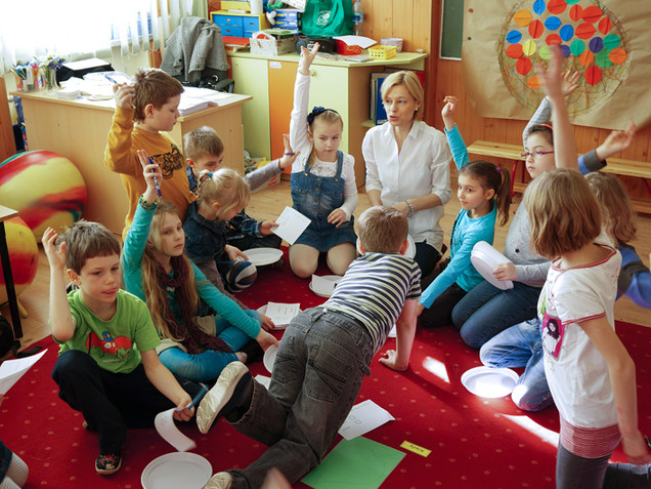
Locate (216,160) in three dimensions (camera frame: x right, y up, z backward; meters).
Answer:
(-0.48, 0.37, -2.98)

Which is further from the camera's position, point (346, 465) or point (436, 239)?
point (436, 239)

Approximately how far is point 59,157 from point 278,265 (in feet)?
4.66

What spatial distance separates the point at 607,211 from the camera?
7.13 ft

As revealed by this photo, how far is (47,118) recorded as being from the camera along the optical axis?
12.7 feet

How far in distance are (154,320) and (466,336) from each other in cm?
124

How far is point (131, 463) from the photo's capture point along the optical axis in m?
2.09

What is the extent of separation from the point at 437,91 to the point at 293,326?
3184 millimetres

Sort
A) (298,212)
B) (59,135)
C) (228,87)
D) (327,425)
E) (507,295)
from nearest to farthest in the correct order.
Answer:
(327,425) → (507,295) → (298,212) → (59,135) → (228,87)

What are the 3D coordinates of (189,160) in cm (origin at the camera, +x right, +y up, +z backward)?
(-60, 37, -297)

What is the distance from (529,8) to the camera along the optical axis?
421cm

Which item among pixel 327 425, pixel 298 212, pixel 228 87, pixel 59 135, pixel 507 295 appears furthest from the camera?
pixel 228 87

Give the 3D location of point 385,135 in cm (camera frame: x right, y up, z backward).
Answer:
(29, 53, -326)

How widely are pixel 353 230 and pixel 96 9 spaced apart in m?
2.29

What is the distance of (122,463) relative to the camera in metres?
2.09

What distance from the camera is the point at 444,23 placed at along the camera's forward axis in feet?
15.0

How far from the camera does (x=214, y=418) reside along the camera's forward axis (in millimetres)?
1784

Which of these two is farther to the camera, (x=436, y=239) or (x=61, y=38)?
(x=61, y=38)

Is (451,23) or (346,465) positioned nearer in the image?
(346,465)

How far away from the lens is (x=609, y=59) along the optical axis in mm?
4041

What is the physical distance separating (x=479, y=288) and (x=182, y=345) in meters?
1.24

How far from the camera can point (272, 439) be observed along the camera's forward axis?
195 centimetres

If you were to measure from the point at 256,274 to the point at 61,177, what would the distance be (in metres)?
1.31
